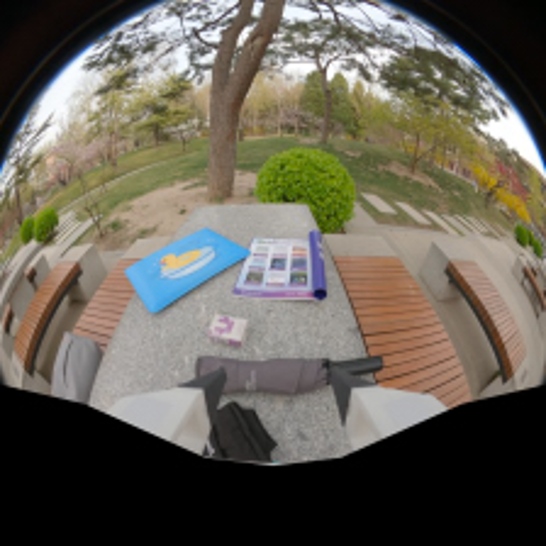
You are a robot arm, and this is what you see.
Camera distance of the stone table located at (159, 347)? From where the picture was taken, the stone table located at (159, 347) is about 38.8cm away.
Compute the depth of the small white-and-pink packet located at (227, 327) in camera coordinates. The camera sees the small white-and-pink packet located at (227, 327) at a depth of 40.9cm.
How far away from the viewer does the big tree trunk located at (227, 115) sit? The camera is separated from the big tree trunk located at (227, 115) by 207.9cm.
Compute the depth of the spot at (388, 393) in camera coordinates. The spot at (388, 393) has a depth from the camera of 8.2cm.
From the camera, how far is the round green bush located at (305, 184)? Looking through the camera, the round green bush located at (305, 184) is about 173.2cm away.
